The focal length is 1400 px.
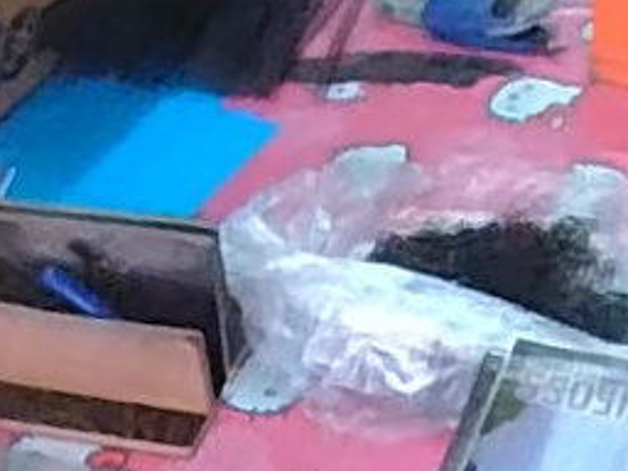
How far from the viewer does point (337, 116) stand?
1227 mm

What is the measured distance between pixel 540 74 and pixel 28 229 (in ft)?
1.839

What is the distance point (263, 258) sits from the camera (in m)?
0.915

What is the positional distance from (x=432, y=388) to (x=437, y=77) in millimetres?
473

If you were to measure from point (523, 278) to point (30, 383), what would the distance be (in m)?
0.342

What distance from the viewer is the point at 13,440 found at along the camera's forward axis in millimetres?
891

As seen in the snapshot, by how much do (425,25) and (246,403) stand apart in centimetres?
53.6

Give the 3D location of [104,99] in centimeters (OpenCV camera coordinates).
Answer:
(-19.4, -12.6, 128.9)

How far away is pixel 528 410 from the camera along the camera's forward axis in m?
0.748

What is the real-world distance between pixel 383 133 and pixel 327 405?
37.3 centimetres

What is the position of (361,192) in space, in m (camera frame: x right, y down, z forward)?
(0.034, -0.030, 0.995)

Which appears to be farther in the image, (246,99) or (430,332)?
(246,99)

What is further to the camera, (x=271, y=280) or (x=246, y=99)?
(x=246, y=99)

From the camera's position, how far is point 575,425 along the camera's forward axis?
0.738 metres

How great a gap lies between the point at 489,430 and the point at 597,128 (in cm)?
50.2

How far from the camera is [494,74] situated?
4.170 feet

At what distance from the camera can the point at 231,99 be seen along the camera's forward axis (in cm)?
126.7

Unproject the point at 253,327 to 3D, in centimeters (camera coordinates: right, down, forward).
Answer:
(-4.0, 6.1, 92.5)

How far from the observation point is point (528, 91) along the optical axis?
1228 millimetres

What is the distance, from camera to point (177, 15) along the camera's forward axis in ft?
4.691
